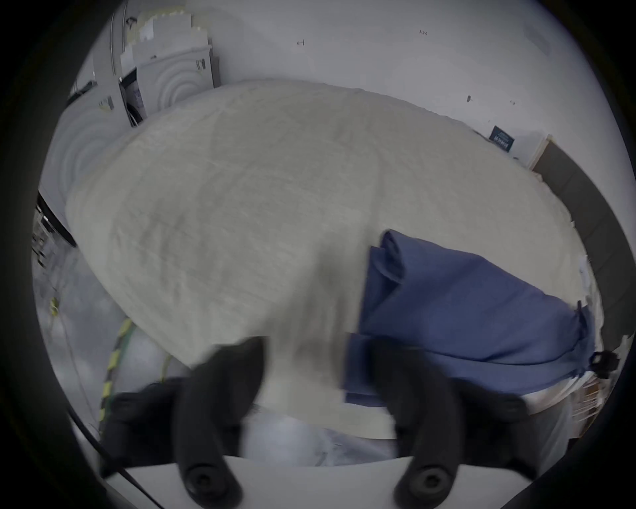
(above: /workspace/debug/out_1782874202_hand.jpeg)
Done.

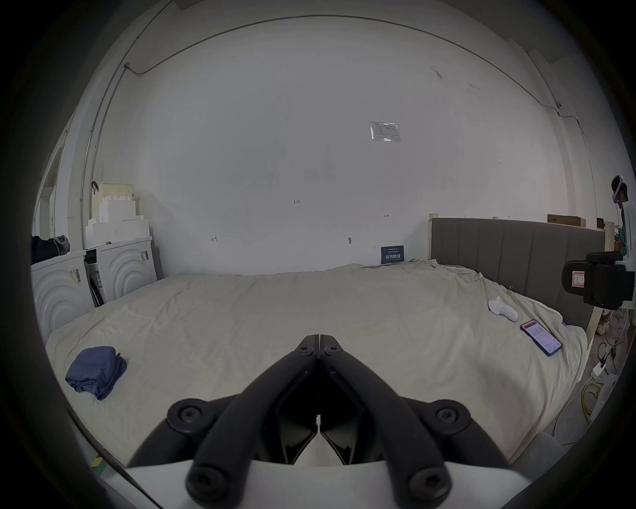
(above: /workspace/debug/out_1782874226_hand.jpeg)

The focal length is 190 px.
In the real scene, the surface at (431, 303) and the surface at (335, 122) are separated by 125.6 cm, point to point.
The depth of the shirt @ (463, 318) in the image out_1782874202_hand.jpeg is 13.2 cm.
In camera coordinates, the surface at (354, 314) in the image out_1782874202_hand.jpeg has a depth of 13.5 cm.
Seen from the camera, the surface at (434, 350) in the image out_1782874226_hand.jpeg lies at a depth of 36.4 cm.
